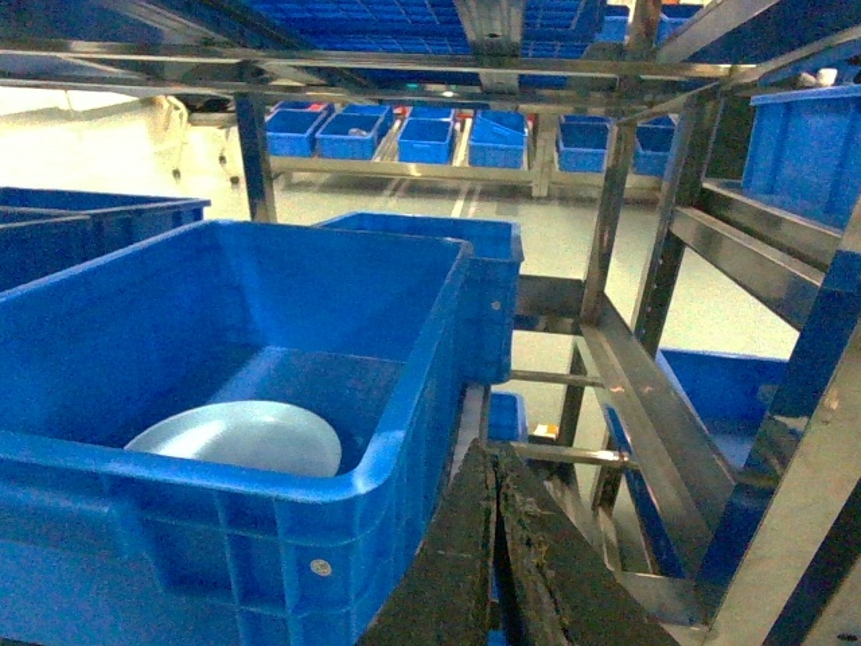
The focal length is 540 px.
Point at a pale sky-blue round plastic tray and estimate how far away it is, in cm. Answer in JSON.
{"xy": [240, 438], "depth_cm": 51.7}
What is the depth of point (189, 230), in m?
0.611
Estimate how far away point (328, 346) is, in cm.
69.0
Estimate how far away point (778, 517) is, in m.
0.306
